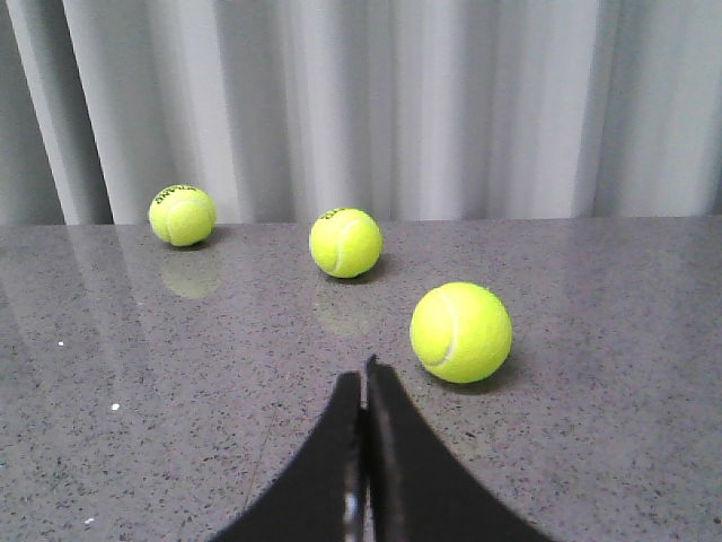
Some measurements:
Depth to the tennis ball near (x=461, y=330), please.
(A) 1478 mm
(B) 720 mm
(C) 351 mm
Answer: (C) 351 mm
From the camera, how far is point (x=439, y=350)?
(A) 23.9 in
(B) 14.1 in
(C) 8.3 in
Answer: (B) 14.1 in
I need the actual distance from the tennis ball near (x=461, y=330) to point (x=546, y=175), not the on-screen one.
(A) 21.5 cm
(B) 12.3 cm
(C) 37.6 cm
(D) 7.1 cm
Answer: (C) 37.6 cm
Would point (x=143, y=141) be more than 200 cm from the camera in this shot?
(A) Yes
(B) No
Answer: (B) No
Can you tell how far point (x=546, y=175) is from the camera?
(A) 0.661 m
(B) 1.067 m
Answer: (A) 0.661 m
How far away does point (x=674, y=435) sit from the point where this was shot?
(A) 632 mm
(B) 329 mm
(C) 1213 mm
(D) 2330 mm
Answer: (B) 329 mm
